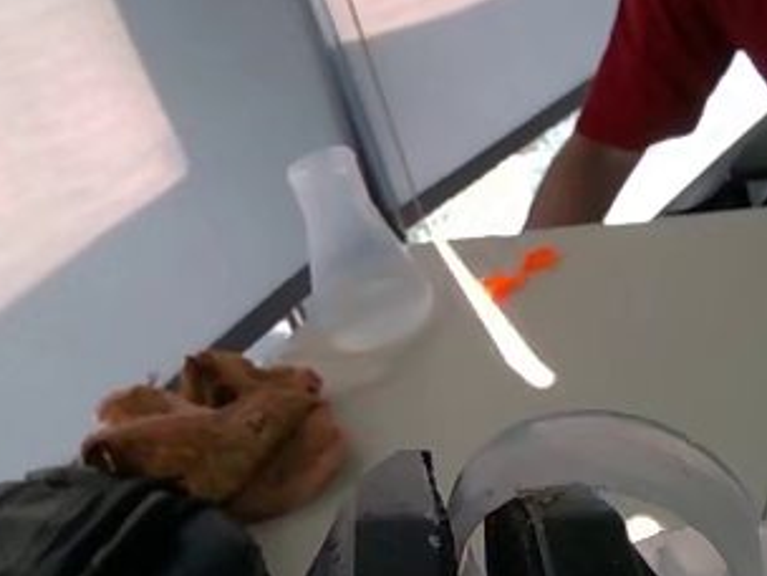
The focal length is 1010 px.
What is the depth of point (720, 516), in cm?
9.0
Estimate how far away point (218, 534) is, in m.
0.47
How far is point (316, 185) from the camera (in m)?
0.69
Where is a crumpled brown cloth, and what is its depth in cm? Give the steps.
Pixel: (218, 433)
Edge pixels: (128, 389), (345, 471)
Apparent size = sqrt((345 - 128)**2 + (471 - 389)**2) = 232 px
True size ~ 13.9 cm
Depth = focal length * true size / apparent size = 1010 * 13.9 / 232 = 60.5 cm
